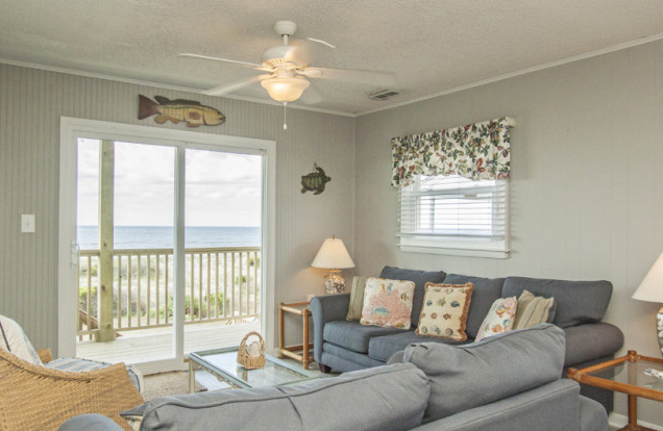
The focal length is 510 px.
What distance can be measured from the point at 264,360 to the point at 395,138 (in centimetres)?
266

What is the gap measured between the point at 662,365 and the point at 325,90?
314 centimetres

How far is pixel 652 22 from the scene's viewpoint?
3.03 m

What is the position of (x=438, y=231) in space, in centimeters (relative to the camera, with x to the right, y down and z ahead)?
(95, 15, 460)

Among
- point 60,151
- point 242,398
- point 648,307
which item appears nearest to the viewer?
point 242,398

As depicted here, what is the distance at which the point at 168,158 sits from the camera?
14.6ft

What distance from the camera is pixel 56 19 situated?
9.61 ft

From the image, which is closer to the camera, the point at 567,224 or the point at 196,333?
the point at 567,224

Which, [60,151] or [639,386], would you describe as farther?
[60,151]

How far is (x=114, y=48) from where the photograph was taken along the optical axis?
3.42m

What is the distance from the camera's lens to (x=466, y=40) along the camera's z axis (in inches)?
130

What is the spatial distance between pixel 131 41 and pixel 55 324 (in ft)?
7.20

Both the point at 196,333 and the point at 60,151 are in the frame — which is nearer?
the point at 60,151

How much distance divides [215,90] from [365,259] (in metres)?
2.73

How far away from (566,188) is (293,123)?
102 inches

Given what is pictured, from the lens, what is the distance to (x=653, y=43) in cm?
328

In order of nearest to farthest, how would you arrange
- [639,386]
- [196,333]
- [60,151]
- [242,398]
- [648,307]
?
[242,398] < [639,386] < [648,307] < [60,151] < [196,333]

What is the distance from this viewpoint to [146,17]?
9.52ft

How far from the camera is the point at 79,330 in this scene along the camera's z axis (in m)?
4.01

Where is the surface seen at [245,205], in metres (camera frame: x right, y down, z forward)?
(-0.83, -0.09, 4.90)

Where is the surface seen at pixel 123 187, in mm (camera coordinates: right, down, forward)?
(-1742, -231, 4219)

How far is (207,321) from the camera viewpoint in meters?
4.74

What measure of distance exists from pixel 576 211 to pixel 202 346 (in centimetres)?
329
